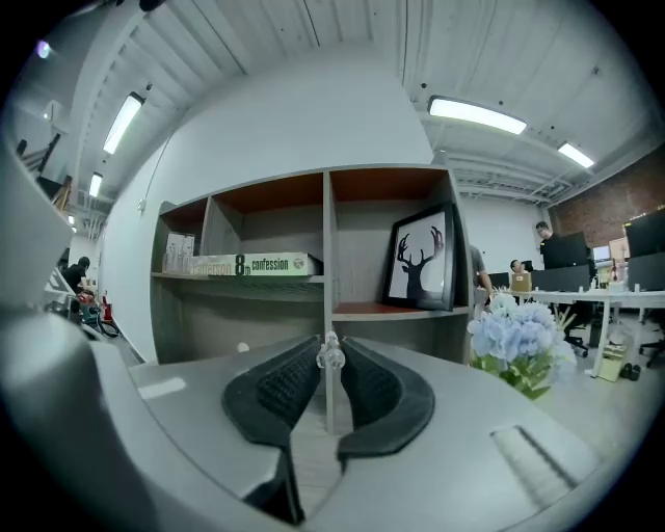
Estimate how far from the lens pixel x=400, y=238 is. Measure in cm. That's 35 centimeters.
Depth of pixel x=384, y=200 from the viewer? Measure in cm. I'd say 39 centimeters.
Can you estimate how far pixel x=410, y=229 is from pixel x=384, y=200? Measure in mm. Somewhere around 116 millimeters.
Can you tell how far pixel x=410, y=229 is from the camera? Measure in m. About 0.33 meters.
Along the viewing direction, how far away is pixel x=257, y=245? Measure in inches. It's roughly 17 inches from the lens.
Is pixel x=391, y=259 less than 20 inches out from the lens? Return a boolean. true
